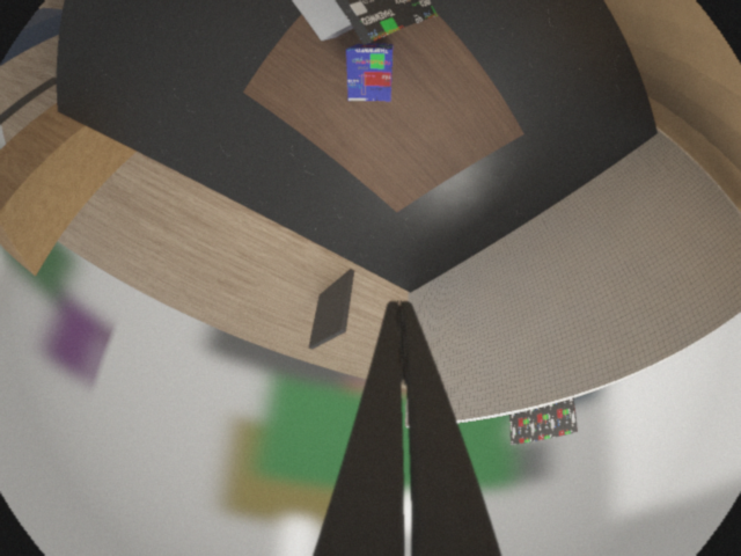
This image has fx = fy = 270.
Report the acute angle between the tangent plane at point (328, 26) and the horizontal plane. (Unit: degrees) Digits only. 1
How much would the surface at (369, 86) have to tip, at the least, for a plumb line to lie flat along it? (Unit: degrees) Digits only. 90
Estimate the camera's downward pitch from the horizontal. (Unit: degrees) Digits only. 36
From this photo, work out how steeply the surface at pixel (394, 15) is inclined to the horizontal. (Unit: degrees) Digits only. 54
